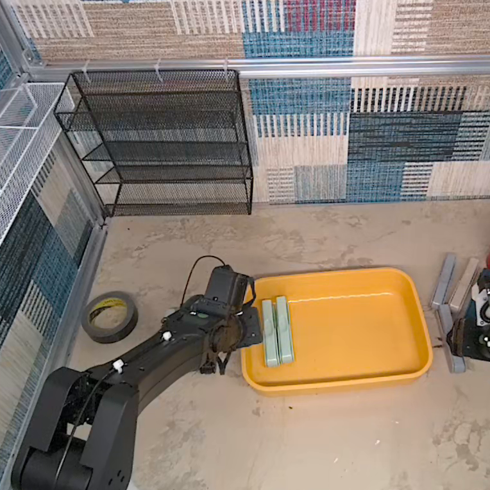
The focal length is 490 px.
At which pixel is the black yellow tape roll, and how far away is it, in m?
(108, 319), 1.031 m
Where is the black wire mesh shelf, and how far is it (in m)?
(147, 142), 1.110 m
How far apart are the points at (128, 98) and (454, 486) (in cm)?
97.7
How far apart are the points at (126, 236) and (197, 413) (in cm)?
51.1
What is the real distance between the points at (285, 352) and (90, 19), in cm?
71.5
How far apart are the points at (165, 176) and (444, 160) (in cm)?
68.1
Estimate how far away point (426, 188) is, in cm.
125.0
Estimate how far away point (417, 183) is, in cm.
123.0
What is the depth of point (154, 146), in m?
1.123
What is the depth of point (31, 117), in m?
0.927
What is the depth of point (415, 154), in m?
1.168
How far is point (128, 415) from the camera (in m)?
0.462
